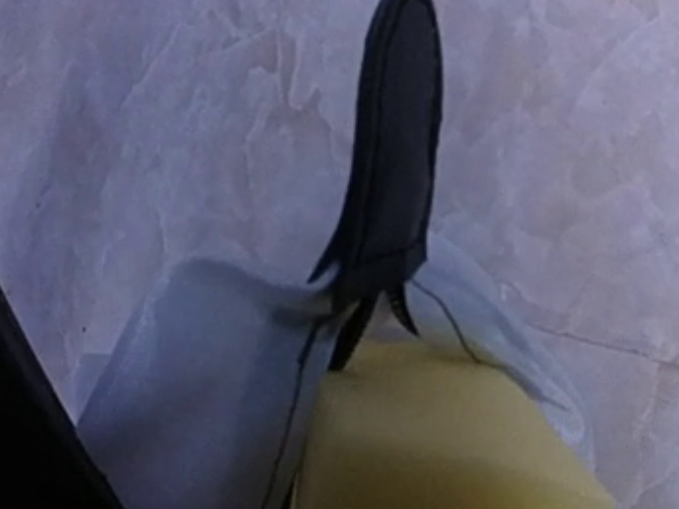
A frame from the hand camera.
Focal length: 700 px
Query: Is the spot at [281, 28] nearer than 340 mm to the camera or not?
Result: yes
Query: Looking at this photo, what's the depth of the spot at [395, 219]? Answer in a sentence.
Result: In this image, the depth of the spot at [395, 219] is roughly 181 mm.
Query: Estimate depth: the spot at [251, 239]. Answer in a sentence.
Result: The spot at [251, 239] is at a depth of 202 mm.
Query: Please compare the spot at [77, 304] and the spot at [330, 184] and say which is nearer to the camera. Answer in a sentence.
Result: Between the spot at [77, 304] and the spot at [330, 184], the lens is nearest to the spot at [330, 184].
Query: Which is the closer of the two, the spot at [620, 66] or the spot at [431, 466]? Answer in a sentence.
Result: The nearer to the camera, of the spot at [620, 66] and the spot at [431, 466], is the spot at [431, 466].
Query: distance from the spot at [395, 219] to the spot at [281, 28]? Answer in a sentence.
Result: The actual distance between the spot at [395, 219] and the spot at [281, 28] is close to 75 mm.
